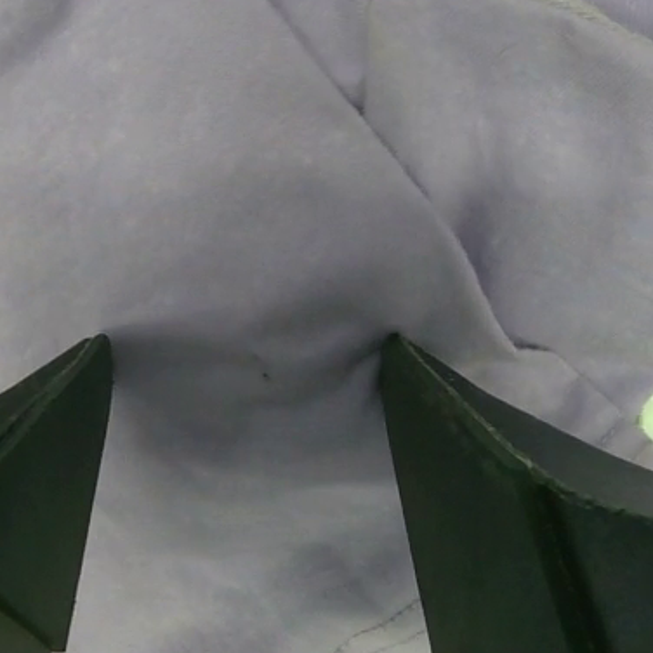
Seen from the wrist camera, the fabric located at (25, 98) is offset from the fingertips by 2 in left.
